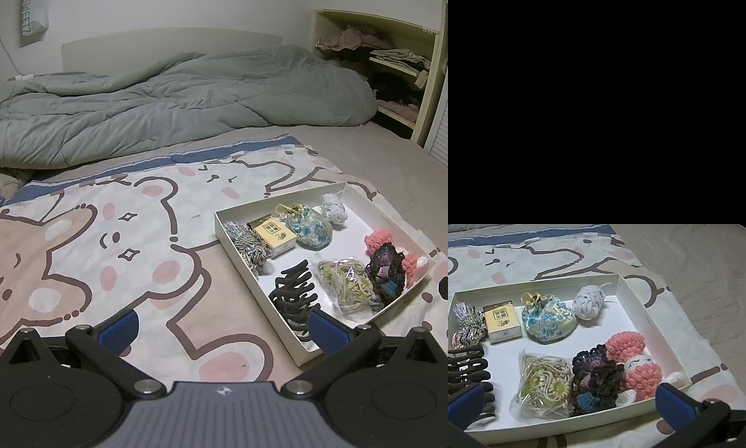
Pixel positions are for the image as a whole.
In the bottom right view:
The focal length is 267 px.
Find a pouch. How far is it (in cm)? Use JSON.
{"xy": [549, 318], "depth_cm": 42.2}
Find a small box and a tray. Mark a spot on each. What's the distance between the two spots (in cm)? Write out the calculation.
Small box: at (502, 322), depth ≈ 41.9 cm
Tray: at (649, 318), depth ≈ 41.5 cm
Offset in the image plane ≈ 23.5 cm
Depth offset = 41.9 - 41.5 = 0.4 cm
Distance = sqrt(offset in the image plane^2 + depth offset^2) = sqrt(23.5^2 + 0.4^2) = 23.5 cm
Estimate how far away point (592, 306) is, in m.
0.443
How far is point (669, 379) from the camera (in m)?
0.330
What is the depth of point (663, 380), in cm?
33.7
